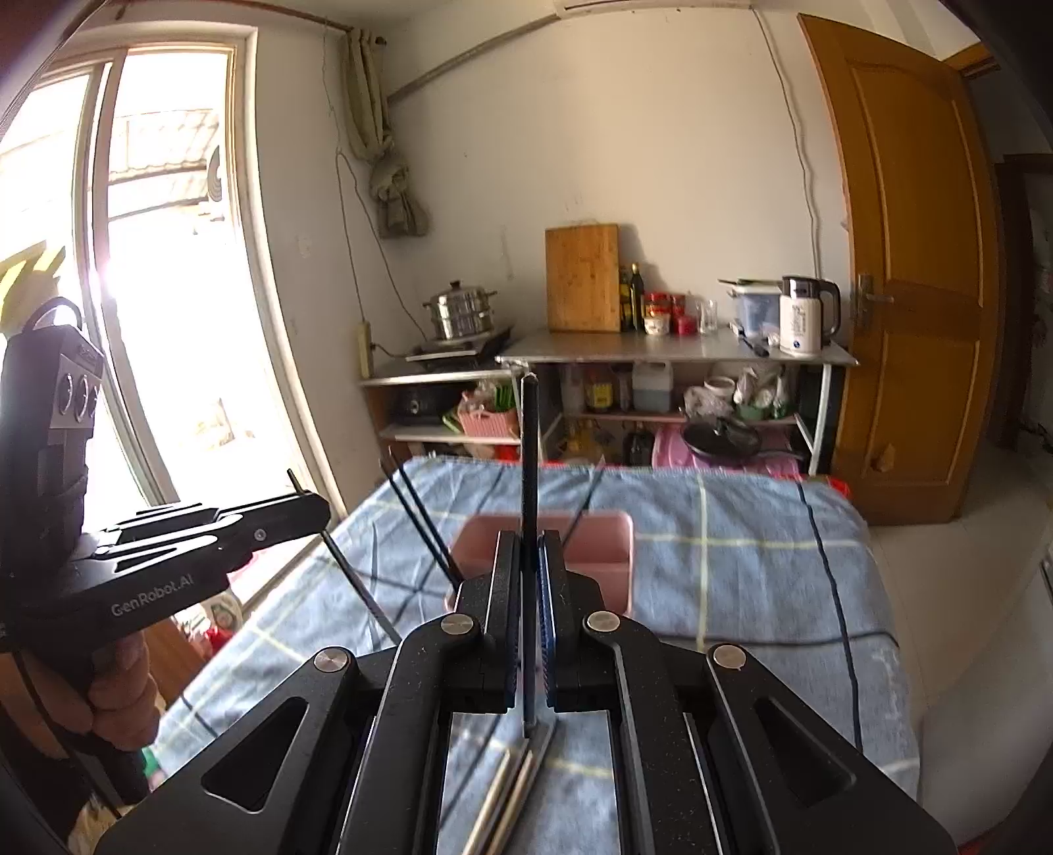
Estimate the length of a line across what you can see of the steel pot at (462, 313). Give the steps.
Actual span ≈ 23.8 cm
Edges: (429, 313), (489, 305)
Span in the image = √((489 − 429)² + (313 − 305)²) = 61 px
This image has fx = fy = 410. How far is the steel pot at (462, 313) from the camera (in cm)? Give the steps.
Depth = focal length × actual span ÷ span in the image = 410 × 23.8 ÷ 61 = 160.0 cm
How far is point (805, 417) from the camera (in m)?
1.270
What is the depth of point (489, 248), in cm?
165.2
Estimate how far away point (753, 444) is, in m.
1.241
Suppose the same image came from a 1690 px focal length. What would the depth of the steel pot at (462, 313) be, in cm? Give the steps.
Depth = focal length × actual span ÷ span in the image = 1690 × 23.8 ÷ 61 = 659.4 cm
